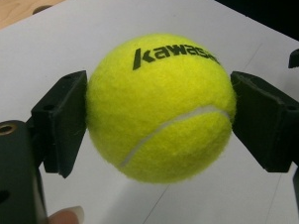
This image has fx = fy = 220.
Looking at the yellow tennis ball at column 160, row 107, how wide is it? 5.5 centimetres
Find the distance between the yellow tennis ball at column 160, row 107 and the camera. 6.5 centimetres
